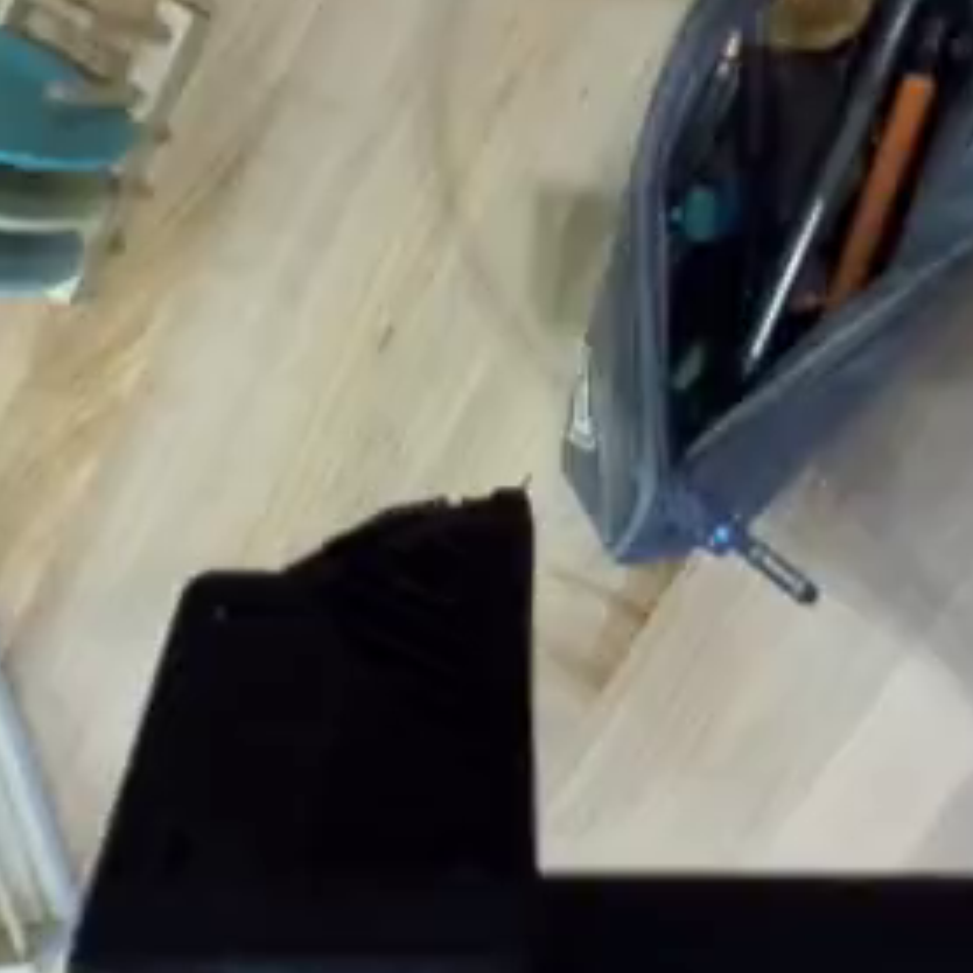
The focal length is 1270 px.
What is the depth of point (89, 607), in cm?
54.9
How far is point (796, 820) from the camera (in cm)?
51.4
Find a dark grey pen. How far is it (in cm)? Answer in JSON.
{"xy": [883, 47], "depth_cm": 41.3}
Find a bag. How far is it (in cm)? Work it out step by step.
Location: (673, 484)
Edges: (635, 175), (918, 313)
Span in the image = √((918 − 635)² + (313 − 175)²) = 315 px
True span ≈ 9.5 cm
Depth = focal length × true span ÷ span in the image = 1270 × 9.5 ÷ 315 = 38.3 cm
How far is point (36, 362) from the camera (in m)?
0.528
